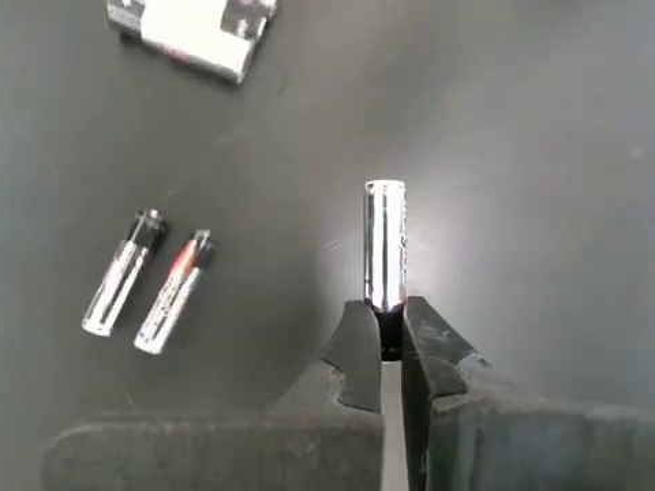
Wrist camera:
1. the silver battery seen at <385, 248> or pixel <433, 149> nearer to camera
The silver battery seen at <385, 248>, it seems.
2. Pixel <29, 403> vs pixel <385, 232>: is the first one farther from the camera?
yes
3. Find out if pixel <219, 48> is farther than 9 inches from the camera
no
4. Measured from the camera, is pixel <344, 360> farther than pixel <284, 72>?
no
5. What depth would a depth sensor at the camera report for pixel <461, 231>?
7.0 inches.
